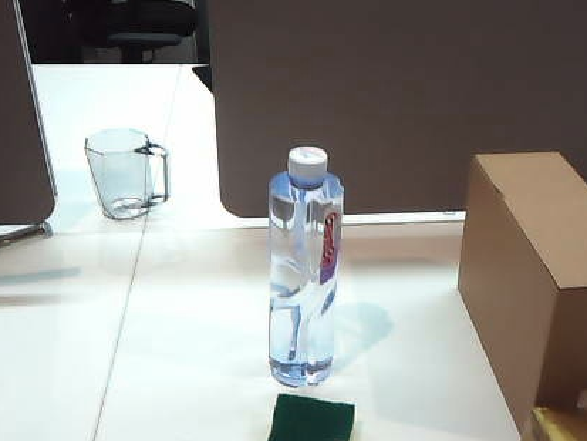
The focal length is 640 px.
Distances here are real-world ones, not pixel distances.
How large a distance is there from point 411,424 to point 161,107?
860mm

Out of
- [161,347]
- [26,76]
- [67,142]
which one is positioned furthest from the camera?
[67,142]

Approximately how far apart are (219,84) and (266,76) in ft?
0.180

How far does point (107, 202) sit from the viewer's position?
870 millimetres

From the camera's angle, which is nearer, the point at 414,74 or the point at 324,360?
the point at 324,360

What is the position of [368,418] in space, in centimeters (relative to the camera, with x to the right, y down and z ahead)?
(6.8, 18.0, 58.3)

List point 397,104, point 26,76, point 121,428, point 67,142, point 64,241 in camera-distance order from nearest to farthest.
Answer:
point 121,428, point 26,76, point 397,104, point 64,241, point 67,142

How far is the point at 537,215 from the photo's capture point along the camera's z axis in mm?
557

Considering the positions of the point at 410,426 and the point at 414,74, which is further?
the point at 414,74

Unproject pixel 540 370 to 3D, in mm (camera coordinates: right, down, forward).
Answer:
(198, 120, 509)

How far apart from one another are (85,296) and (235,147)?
0.244 meters

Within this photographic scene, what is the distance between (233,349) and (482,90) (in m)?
0.424

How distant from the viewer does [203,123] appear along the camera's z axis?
1187 mm

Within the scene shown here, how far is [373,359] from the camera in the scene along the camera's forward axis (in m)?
0.649

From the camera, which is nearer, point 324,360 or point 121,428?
point 121,428

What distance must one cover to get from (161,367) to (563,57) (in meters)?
0.575

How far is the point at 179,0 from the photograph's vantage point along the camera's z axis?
3.536 meters

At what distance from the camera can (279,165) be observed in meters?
0.811

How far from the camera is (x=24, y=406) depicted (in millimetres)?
598

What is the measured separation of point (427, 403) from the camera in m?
0.598

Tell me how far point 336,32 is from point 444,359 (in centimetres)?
37.5

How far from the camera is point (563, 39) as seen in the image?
744 millimetres

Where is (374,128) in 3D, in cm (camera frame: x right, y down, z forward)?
(10.0, -11.3, 79.2)
